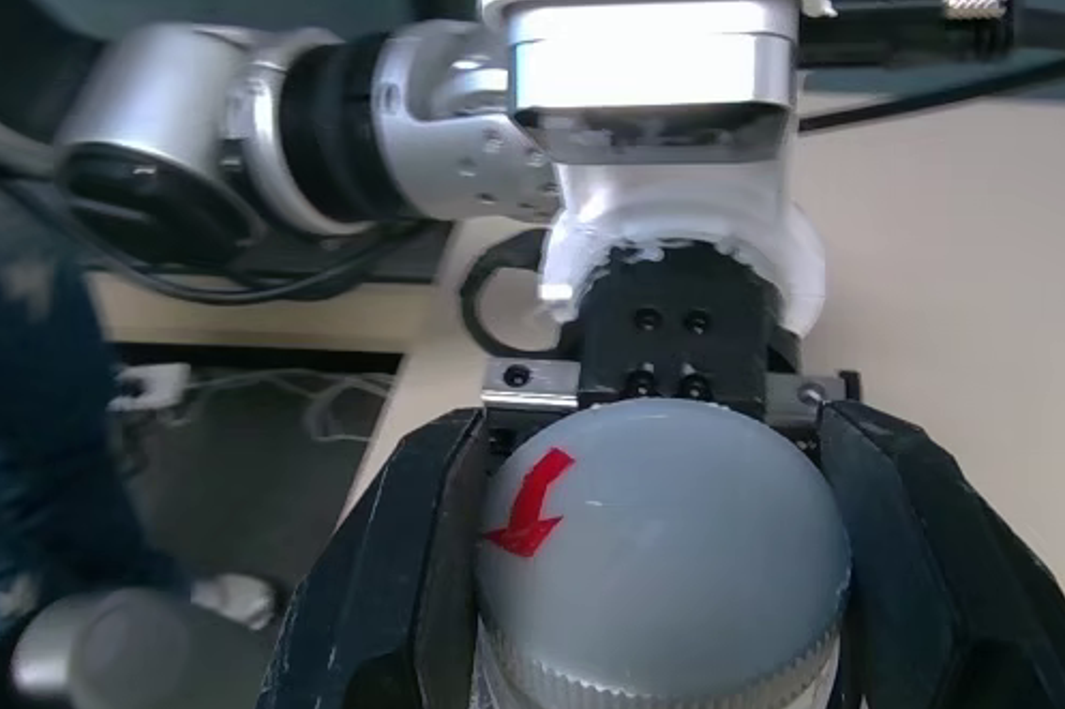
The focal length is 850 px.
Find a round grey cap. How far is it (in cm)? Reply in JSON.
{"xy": [656, 560], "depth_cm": 10.3}
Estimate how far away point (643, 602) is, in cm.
10.0
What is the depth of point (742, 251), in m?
0.19
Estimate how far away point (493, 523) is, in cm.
11.2
